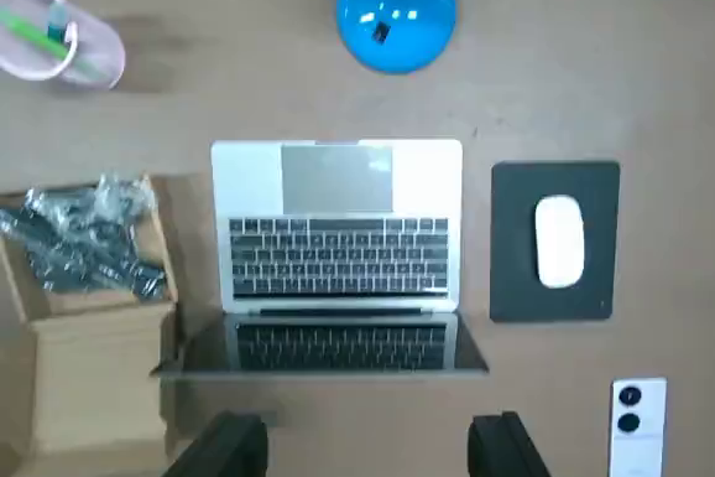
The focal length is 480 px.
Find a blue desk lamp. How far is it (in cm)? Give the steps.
Position in the image: (397, 15)
Edge pixels: (338, 22), (454, 22)
Apparent span = 454 − 338 = 116 px
Physical span ≈ 13.5 cm
Distance from the camera = focal length × physical span ÷ apparent span = 480 × 13.5 ÷ 116 = 55.9 cm
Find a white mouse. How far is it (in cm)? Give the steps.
Position in the image: (559, 218)
Edge pixels: (557, 196), (563, 286)
Apparent span = √((563 − 557)² + (286 − 196)²) = 90 px
Physical span ≈ 11.4 cm
Distance from the camera = focal length × physical span ÷ apparent span = 480 × 11.4 ÷ 90 = 60.8 cm
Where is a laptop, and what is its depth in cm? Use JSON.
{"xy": [339, 234], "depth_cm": 60.4}
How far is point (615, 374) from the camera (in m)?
0.650
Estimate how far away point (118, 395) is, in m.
0.562
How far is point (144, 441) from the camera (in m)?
0.553
